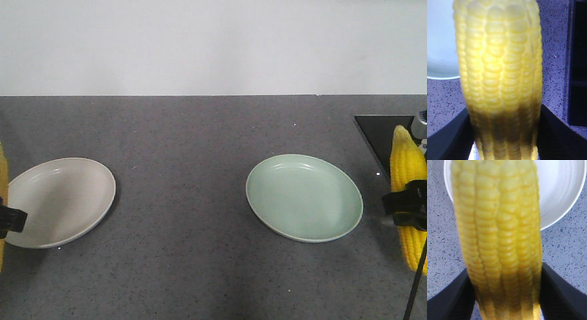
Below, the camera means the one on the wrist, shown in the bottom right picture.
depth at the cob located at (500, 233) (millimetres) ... 76
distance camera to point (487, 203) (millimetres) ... 70
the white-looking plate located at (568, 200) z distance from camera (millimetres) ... 226
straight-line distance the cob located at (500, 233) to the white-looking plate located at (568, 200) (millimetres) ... 181
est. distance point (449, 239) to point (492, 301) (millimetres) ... 185
